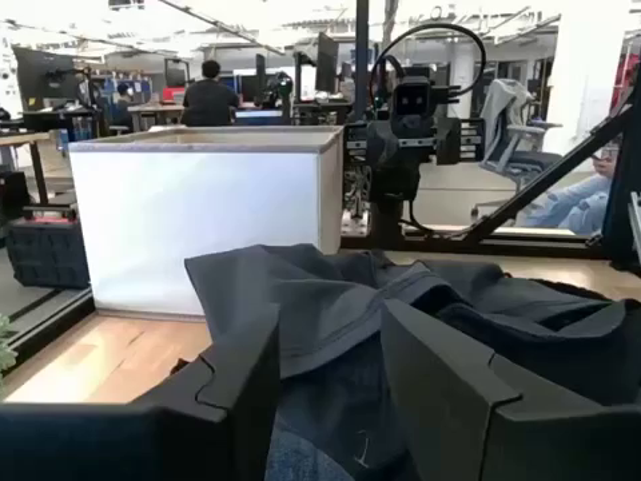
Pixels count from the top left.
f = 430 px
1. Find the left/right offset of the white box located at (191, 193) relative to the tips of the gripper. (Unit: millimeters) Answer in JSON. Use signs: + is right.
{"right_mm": -125}
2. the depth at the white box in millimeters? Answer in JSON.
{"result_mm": 479}
